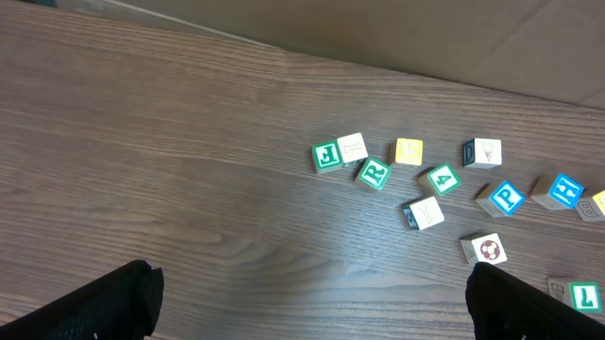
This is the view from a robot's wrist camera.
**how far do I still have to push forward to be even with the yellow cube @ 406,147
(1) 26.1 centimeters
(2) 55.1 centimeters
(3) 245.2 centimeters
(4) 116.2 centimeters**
1

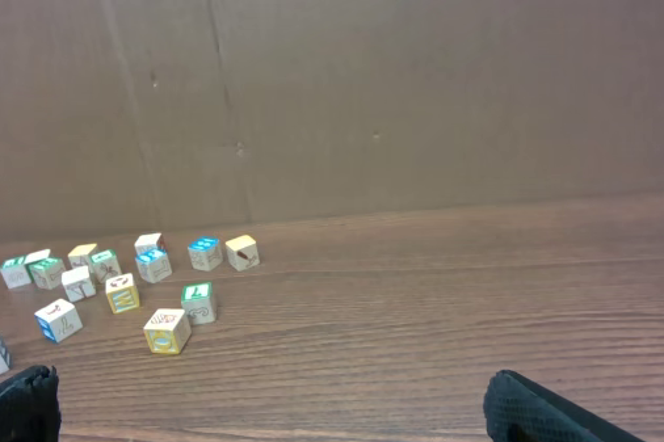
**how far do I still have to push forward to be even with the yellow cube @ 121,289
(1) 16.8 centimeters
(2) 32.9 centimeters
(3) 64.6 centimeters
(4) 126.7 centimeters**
2

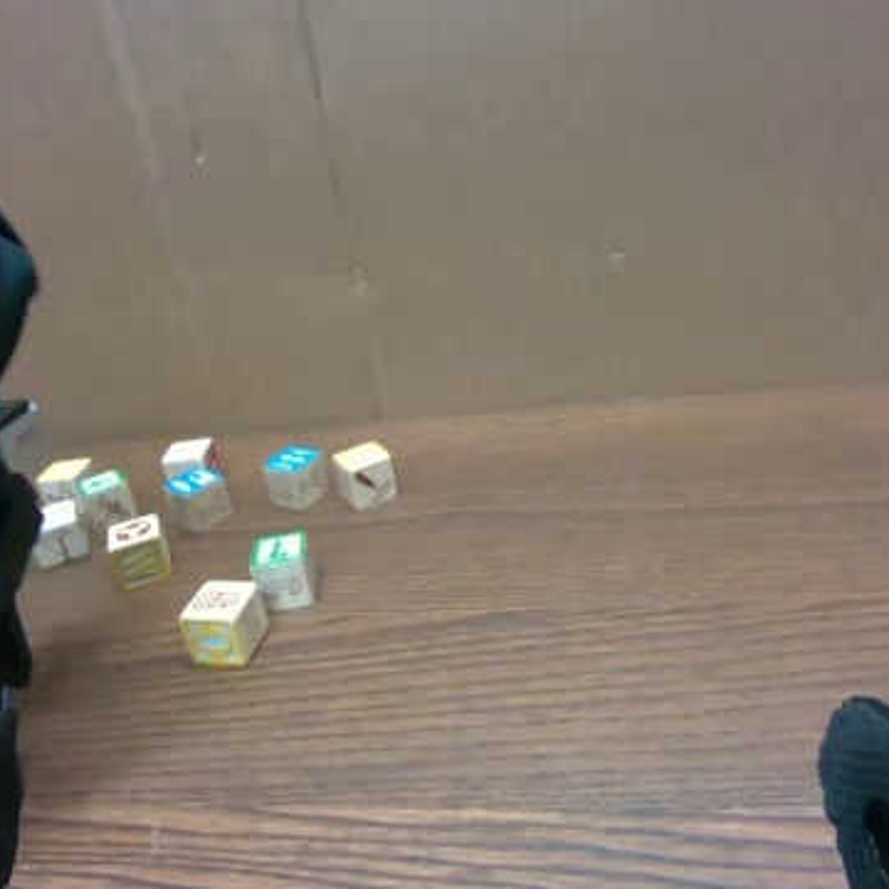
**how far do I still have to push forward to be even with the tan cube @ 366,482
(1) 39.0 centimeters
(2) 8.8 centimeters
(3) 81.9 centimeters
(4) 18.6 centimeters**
1

